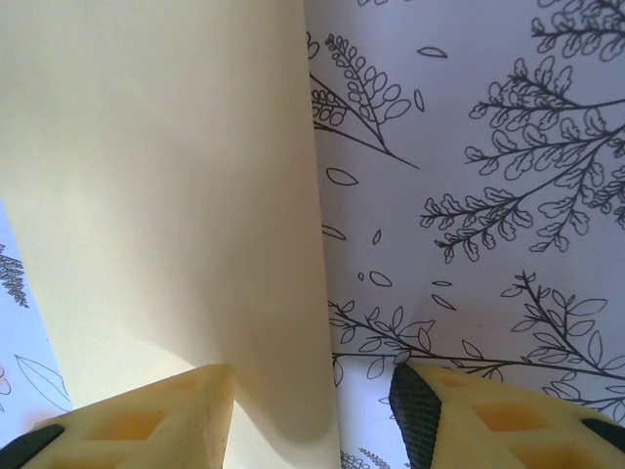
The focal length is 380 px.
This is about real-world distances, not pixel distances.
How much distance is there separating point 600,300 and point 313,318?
58mm

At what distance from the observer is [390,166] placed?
0.074 metres

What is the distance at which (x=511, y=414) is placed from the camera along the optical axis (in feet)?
0.234

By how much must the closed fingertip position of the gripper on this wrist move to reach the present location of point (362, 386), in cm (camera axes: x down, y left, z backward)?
(0.2, -1.1, 0.0)

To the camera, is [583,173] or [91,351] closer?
[583,173]

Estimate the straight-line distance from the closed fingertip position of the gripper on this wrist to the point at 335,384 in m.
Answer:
0.005

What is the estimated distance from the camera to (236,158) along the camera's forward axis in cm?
7.9

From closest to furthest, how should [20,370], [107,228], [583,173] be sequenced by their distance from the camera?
[583,173], [107,228], [20,370]

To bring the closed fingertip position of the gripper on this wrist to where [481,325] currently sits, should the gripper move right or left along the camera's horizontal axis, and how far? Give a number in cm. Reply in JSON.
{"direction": "right", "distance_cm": 3.4}

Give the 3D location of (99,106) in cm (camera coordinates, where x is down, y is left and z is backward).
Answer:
(-2.8, 4.7, -8.2)

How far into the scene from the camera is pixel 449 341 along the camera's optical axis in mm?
84

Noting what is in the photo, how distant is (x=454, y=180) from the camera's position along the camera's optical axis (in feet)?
0.236

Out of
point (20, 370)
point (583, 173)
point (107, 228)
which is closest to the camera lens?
point (583, 173)

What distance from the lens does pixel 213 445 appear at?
7.7 centimetres

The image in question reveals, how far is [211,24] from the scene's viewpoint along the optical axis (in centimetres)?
7.2

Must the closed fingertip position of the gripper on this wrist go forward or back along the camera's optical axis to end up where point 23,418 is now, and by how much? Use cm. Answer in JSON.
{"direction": "forward", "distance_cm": 3.9}

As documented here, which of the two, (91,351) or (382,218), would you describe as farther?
(91,351)

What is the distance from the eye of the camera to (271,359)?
0.095 metres

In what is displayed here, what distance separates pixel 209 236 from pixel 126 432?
0.041 metres

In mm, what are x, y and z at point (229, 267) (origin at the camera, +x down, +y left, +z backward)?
(8, 20, -88)

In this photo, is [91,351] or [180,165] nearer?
[180,165]

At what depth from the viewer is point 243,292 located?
0.294 ft

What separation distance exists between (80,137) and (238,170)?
0.039m

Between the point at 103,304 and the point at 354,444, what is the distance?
0.255 feet

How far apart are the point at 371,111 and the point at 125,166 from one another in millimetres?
56

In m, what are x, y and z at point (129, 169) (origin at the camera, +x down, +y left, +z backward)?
(-0.015, 0.042, -0.086)
